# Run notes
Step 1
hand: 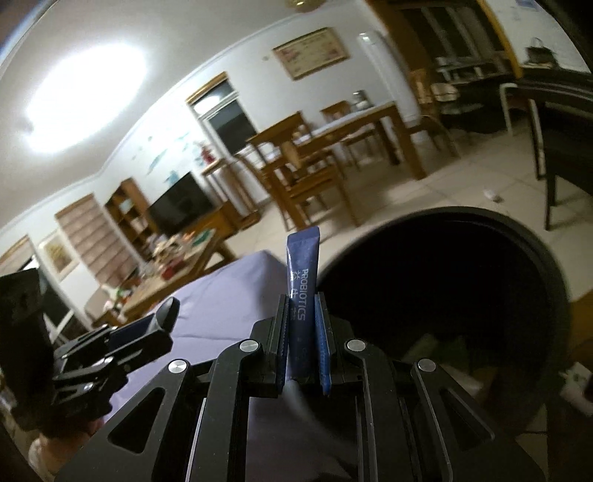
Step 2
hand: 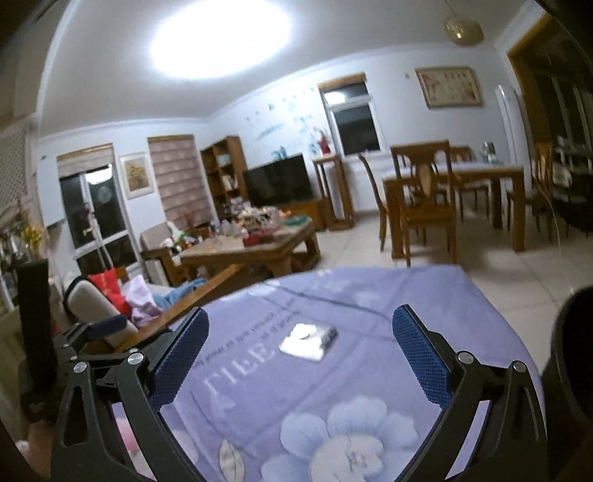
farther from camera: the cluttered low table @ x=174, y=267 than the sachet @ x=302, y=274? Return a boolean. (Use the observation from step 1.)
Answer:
true
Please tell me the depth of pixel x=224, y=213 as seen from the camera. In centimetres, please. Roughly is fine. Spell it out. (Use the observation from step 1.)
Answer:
three hundred twenty-nine centimetres
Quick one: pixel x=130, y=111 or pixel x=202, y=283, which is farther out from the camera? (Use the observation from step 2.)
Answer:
pixel x=130, y=111
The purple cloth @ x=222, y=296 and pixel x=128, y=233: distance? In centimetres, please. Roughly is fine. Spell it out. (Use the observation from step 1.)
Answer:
four hundred thirty-two centimetres
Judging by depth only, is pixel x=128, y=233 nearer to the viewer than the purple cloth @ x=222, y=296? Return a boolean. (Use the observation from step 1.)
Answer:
false
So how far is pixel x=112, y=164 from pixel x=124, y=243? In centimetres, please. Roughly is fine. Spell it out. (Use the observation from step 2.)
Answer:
one hundred eighteen centimetres
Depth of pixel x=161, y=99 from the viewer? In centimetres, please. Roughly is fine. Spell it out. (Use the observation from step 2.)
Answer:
two hundred forty-one centimetres
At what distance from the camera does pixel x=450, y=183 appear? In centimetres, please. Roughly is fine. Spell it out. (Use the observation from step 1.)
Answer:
one hundred fifty-five centimetres
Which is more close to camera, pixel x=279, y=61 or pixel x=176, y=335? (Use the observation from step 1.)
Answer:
pixel x=176, y=335
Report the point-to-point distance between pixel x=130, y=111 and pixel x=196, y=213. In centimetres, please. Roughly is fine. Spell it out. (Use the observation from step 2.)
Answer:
two hundred eighteen centimetres
